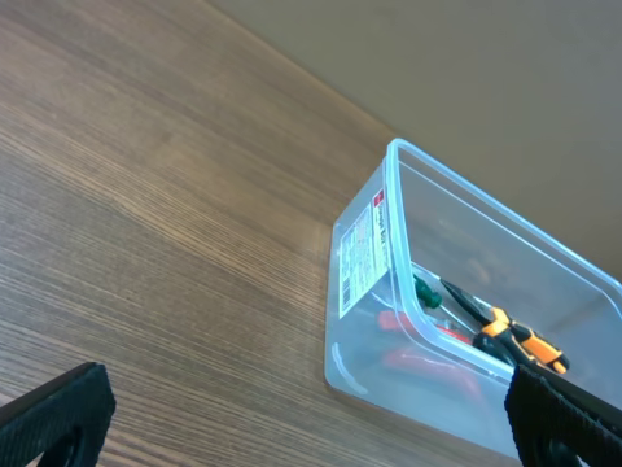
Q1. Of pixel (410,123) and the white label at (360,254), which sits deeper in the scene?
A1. pixel (410,123)

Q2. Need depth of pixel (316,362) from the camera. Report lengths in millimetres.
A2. 284 millimetres

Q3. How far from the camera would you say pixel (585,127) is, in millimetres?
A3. 572 millimetres

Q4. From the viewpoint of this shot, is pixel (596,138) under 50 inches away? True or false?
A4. true

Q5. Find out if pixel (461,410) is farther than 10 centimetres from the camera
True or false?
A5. true

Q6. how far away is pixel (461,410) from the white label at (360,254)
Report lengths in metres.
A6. 0.118 metres

